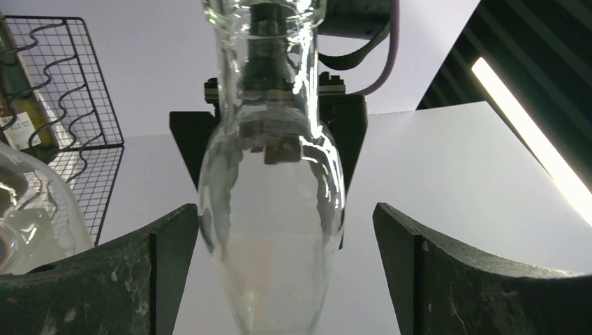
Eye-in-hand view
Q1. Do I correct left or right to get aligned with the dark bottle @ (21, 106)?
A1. Left.

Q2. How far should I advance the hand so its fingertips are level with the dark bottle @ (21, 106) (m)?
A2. 0.213 metres.

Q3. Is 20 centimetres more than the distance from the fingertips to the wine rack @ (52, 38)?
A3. Nope.

